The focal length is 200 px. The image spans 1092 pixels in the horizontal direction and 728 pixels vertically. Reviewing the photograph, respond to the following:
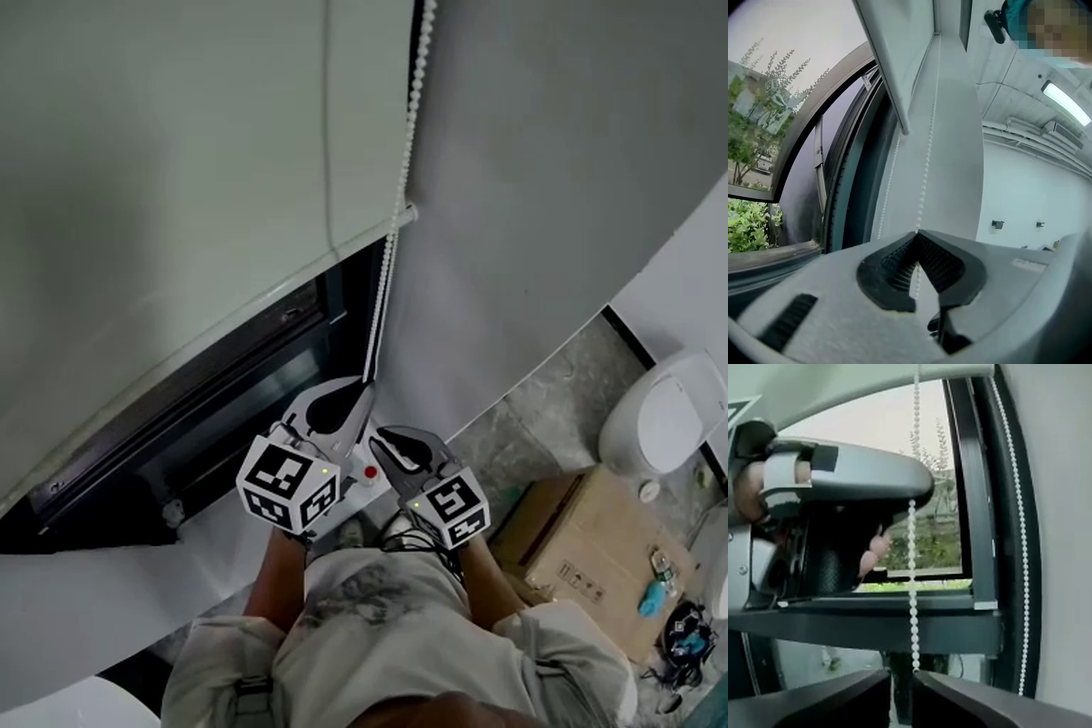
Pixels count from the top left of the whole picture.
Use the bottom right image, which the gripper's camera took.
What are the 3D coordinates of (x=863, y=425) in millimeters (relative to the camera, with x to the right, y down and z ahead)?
(-133, -351, 546)

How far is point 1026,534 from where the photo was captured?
22.3cm

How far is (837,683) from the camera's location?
0.074m

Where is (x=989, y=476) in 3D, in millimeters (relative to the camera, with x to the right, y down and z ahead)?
(115, -105, 285)

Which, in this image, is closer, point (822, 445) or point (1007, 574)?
point (822, 445)

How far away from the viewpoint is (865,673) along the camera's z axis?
87 mm

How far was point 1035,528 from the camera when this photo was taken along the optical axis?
22.2 cm

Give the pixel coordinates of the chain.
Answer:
(912, 574)

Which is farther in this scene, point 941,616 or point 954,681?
point 941,616

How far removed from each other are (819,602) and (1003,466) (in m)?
0.354

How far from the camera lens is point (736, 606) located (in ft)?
0.291

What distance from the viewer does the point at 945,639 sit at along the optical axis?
0.921 ft

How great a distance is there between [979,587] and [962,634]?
0.248 feet

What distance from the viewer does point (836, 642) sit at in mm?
321

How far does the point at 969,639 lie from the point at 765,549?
11.01 inches

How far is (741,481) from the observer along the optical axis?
102 millimetres

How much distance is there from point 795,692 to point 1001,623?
0.908 feet

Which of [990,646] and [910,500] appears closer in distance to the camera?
[910,500]
